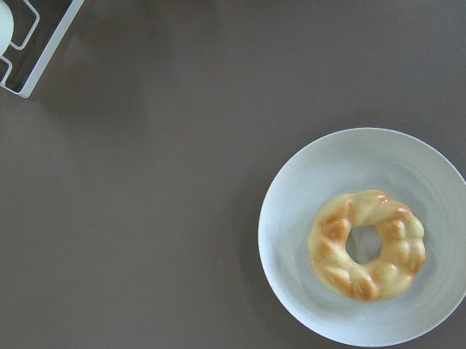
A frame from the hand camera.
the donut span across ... 10 cm
